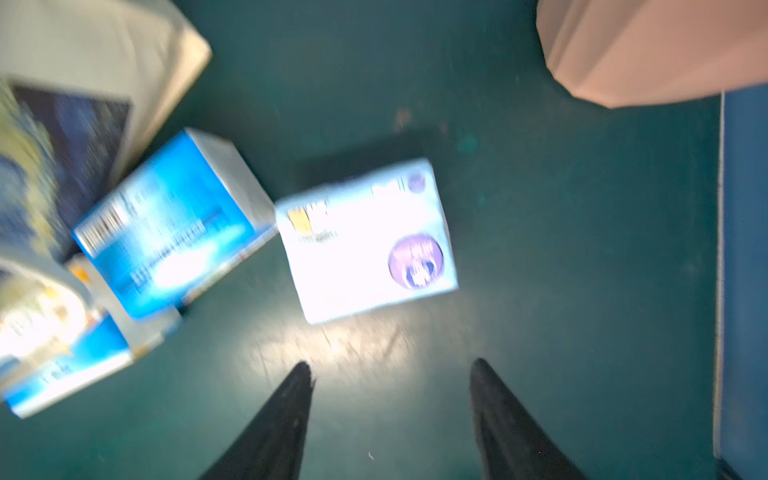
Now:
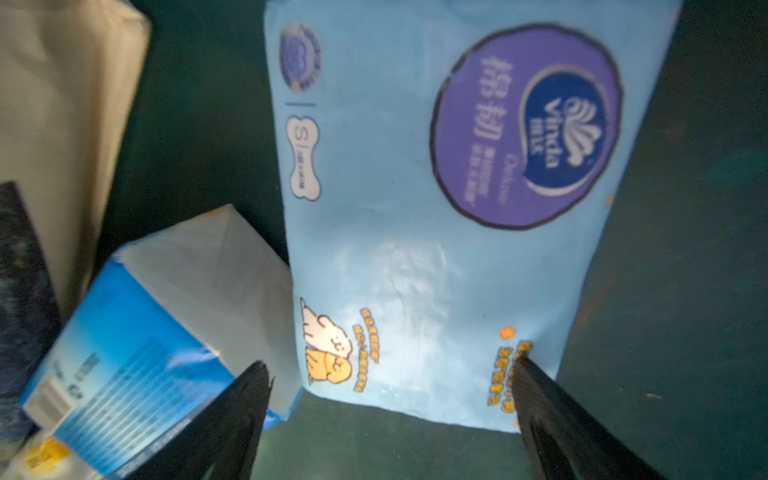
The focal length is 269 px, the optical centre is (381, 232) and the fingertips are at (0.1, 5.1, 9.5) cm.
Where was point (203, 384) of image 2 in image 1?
[217, 202]
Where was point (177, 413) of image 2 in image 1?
[196, 220]
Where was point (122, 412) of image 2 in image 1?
[159, 221]
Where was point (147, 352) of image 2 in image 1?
[191, 182]
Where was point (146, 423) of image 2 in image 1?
[172, 227]
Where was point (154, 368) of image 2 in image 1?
[193, 194]
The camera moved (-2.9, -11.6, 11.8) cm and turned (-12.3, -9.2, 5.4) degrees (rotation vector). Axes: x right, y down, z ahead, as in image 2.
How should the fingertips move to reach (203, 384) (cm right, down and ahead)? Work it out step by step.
Match in image 1: (217, 202)
Lens distortion: small
Without the rotation = (217, 202) rotated by (12.3, 9.2, -5.4) degrees = (262, 159)
Disparity in y = 159 - 384 = -225 px
Pixels from centre = 159 - 232 = -73 px
Depth = (focal length * move down - pixels from centre * move ahead) / disparity = (269 * (-11.6) - (-73) * 11.8) / (-225) = (-3120.4 - (-861.4)) / (-225) = -2259 / (-225) = 10.0 cm
Right of the camera ≈ -6.7 cm
Down from the camera ≈ 5.3 cm
From the fingertips = (right, down, depth) - fingertips = (-6.7, 5.3, 10.0) - (0.1, 5.1, 9.5) = (-6.8, 0.2, 0.5) cm
Is that point where the fingertips would close? no
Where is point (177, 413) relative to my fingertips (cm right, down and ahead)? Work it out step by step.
Match in image 1: (196, 220)
Lens distortion: small
Without the rotation = (196, 220) rotated by (12.3, 9.2, -5.4) degrees = (247, 179)
Disparity in y = 179 - 413 = -234 px
Pixels from centre = 179 - 232 = -53 px
Depth = (focal length * move down - pixels from centre * move ahead) / disparity = (269 * (-11.6) - (-53) * 11.8) / (-234) = (-3120.4 - (-625.4)) / (-234) = -2495 / (-234) = 10.7 cm
Right of the camera ≈ -8.2 cm
Down from the camera ≈ 6.7 cm
From the fingertips = (right, down, depth) - fingertips = (-8.2, 6.7, 10.7) - (0.1, 5.1, 9.5) = (-8.3, 1.6, 1.2) cm
Is that point where the fingertips would close? no
